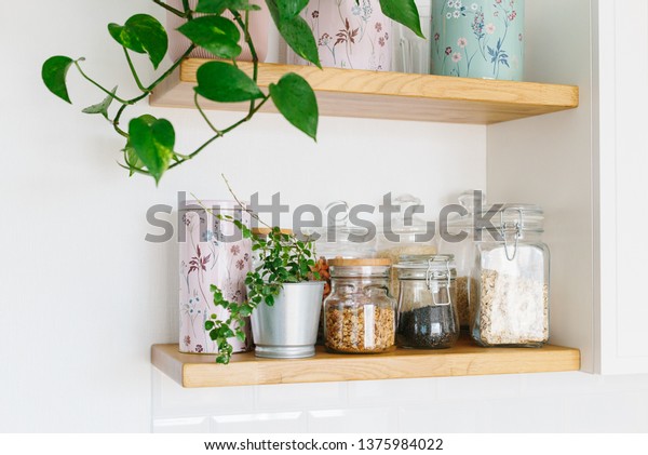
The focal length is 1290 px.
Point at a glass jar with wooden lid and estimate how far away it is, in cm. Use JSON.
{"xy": [360, 307], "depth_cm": 163.6}
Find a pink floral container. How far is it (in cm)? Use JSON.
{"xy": [210, 268], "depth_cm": 163.7}
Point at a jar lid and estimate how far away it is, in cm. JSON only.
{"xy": [360, 262], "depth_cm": 163.8}
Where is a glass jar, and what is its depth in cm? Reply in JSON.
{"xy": [511, 278], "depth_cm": 173.7}
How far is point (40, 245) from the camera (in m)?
1.69
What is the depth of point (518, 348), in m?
1.74
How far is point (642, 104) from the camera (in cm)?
172.8
